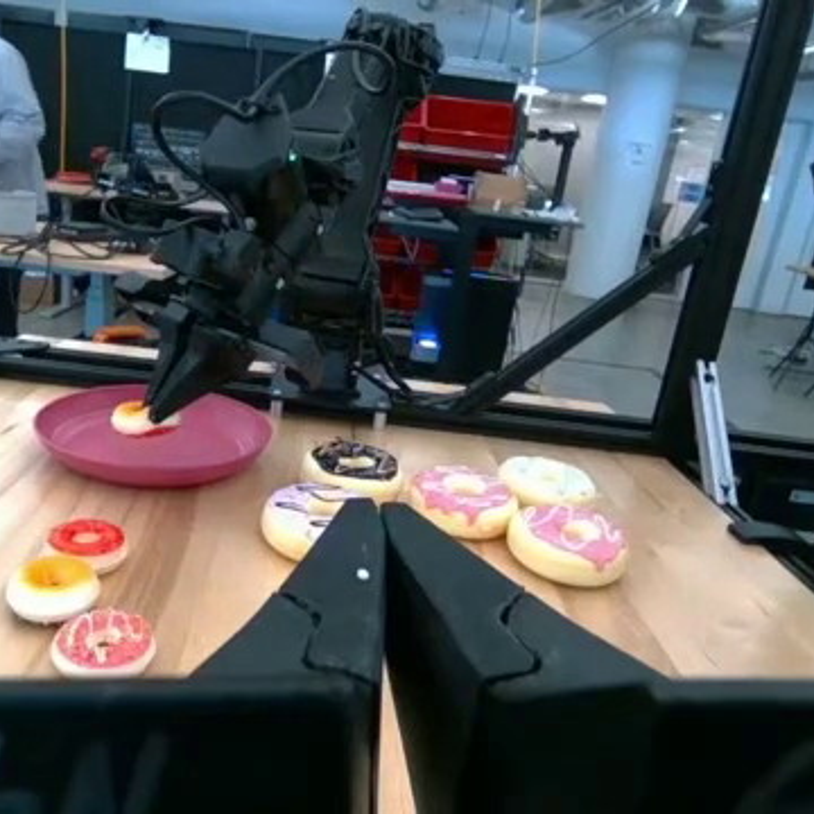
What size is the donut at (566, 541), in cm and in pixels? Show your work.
Actual size ≈ 7.8 cm
Edges: (509, 547), (627, 547)
Size in the image = 627 − 509 = 118 px
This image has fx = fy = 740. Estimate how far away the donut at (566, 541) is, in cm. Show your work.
Depth = focal length × actual size / size in the image = 740 × 7.8 / 118 = 48.9 cm
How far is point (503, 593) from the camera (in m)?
0.075
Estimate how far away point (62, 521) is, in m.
0.496
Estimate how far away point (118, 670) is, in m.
0.343
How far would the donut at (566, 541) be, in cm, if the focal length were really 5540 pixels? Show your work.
Depth = focal length × actual size / size in the image = 5540 × 7.8 / 118 = 366.2 cm
